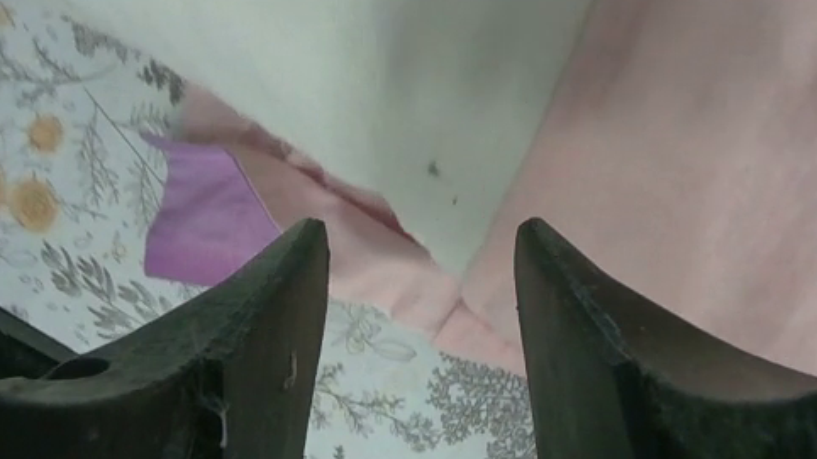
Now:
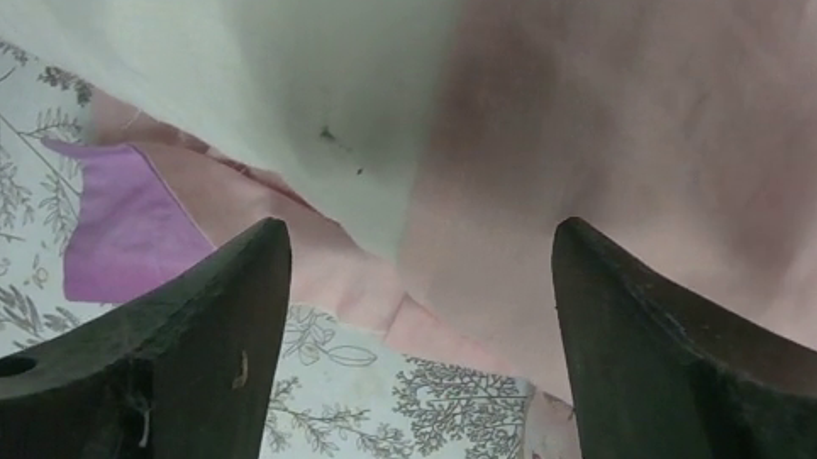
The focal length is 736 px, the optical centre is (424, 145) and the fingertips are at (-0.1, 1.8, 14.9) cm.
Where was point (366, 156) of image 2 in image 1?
[462, 191]
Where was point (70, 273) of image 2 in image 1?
[150, 252]
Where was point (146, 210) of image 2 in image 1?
[226, 204]
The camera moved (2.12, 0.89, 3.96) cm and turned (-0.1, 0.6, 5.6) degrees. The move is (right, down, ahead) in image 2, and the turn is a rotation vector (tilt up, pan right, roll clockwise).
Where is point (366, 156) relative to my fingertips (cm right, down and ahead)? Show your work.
In image 1: (462, 191)
Lens distortion: small
Without the rotation = (462, 191) rotated by (0.1, -0.6, -5.6) degrees = (459, 186)
Disparity in x = 459 − 366 = 93 px
Pixels from centre = 459 − 424 = 35 px
Depth = (focal length × move right − pixels from centre × move ahead) / disparity = (736 × 2.12 − 35 × 3.96) / 93 = (1560.32 − 138.6) / 93 = 1421.72 / 93 = 15.3 cm
Right of the camera = (x − centre x) × depth / focal length = (366 − 424) × 15.3 / 736 = -1.2 cm
Down from the camera = (y − centre y) × depth / focal length = (156 − 145) × 15.3 / 736 = 0.2 cm
From the fingertips = (right, down, depth) − fingertips = (-1.2, 0.2, 15.3) − (-0.1, 1.8, 14.9) = (-1.1, -1.6, 0.4) cm
Between the fingers? maybe
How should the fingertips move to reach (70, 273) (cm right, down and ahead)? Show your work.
In image 1: (150, 252)
Lens distortion: small
Without the rotation = (150, 252) rotated by (0.1, -0.6, -5.6) degrees = (153, 278)
Disparity in x = 153 − 70 = 83 px
Pixels from centre = 153 − 424 = -271 px
Depth = (focal length × move right − pixels from centre × move ahead) / disparity = (736 × 2.12 − (-271) × 3.96) / 83 = (1560.32 − (-1073.16)) / 83 = 2633.48 / 83 = 31.7 cm
Right of the camera ≈ -15.4 cm
Down from the camera ≈ 5.6 cm
From the fingertips = (right, down, depth) − fingertips = (-15.4, 5.6, 31.7) − (-0.1, 1.8, 14.9) = (-15.3, 3.8, 16.8) cm
Between the fingers? no
